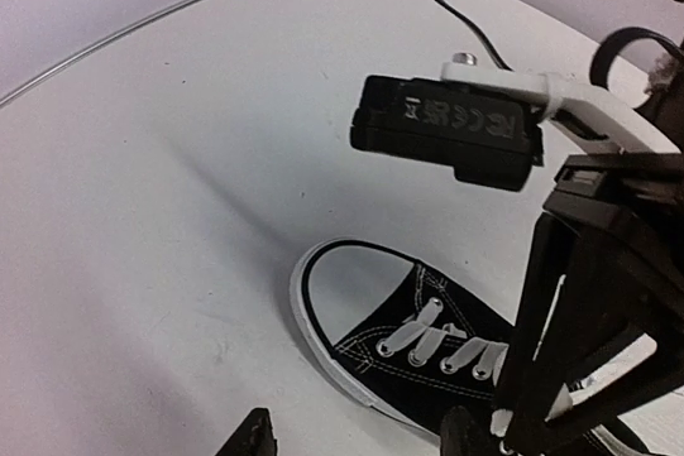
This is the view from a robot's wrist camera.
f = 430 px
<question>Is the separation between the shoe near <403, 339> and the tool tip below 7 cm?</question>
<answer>nope</answer>
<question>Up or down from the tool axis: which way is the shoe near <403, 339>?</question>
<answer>down</answer>
